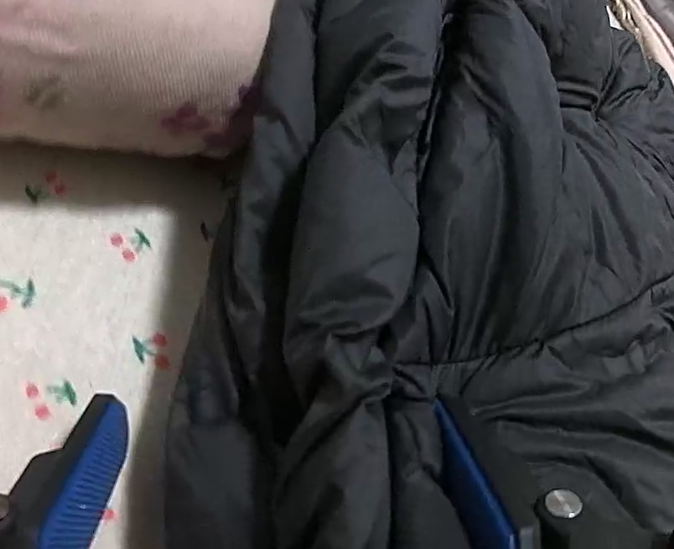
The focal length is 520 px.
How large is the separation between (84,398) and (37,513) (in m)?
0.074

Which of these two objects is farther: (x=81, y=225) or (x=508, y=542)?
(x=81, y=225)

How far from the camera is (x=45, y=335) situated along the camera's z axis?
134mm

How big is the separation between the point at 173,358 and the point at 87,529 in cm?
7.9

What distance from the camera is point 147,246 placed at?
0.164 metres

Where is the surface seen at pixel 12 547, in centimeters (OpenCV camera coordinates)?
(-4.6, 4.1, 5.8)

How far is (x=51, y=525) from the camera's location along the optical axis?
0.216 ft

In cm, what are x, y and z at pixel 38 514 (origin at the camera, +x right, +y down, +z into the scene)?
(-4.6, 3.8, 6.6)

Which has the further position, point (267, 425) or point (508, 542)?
point (267, 425)

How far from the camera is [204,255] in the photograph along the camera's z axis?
0.176 metres

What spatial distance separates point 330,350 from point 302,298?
0.014 m

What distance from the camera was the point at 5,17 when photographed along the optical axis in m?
0.100

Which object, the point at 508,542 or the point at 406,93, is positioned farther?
the point at 406,93

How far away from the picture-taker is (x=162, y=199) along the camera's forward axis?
0.173 m

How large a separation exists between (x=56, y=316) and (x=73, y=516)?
8.0 cm

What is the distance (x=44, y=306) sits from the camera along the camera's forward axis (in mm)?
137

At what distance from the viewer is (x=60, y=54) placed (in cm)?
11.1
